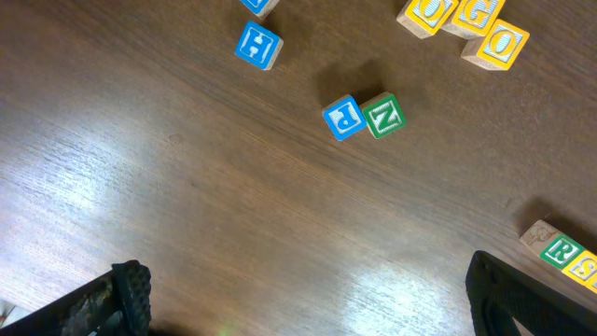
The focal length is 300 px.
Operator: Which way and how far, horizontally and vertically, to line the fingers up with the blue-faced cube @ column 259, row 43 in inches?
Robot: left 1.3 inches, up 2.2 inches
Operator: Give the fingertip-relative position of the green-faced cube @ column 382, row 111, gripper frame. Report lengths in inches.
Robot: right 2.9 inches, up 0.0 inches, forward 7.4 inches
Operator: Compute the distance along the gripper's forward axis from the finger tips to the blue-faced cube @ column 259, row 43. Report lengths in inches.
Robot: about 8.0 inches
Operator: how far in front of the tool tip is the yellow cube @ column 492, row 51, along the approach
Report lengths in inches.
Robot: about 7.4 inches
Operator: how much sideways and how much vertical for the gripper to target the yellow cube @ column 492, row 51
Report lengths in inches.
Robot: right 6.1 inches, up 2.0 inches
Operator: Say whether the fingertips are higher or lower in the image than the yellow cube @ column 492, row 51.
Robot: lower
